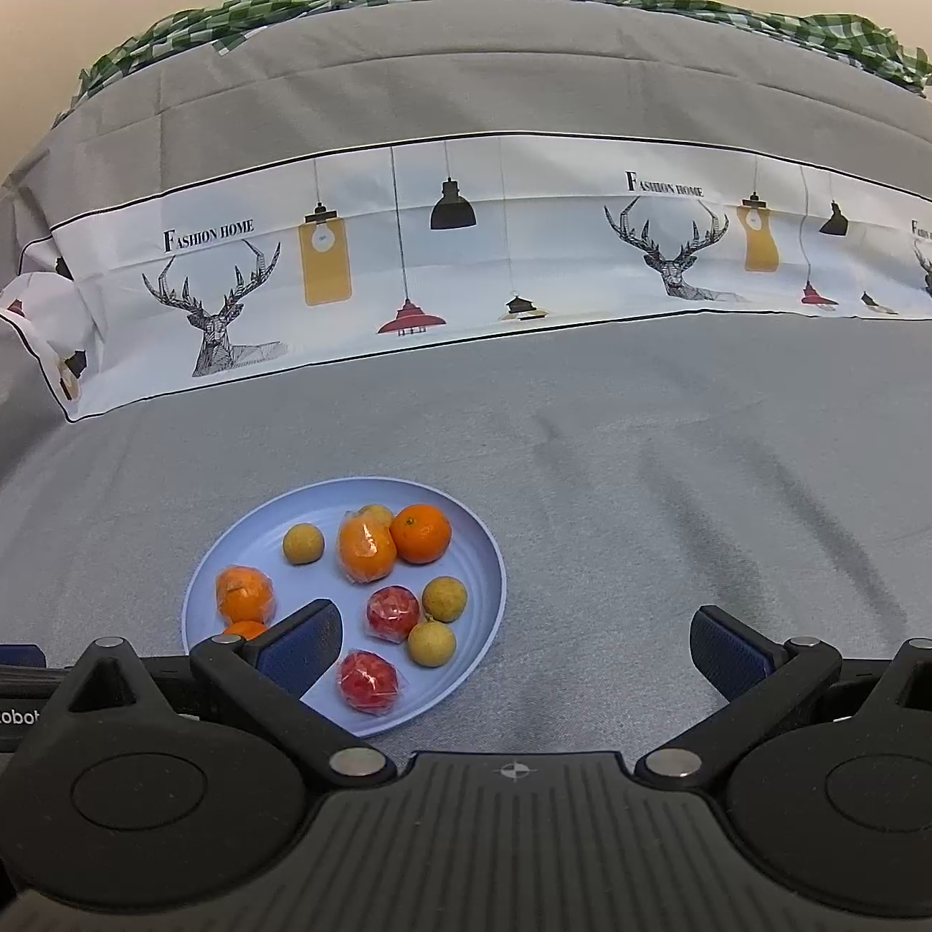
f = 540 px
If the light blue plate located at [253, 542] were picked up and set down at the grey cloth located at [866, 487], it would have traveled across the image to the right.
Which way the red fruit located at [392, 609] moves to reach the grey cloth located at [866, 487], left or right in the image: right.
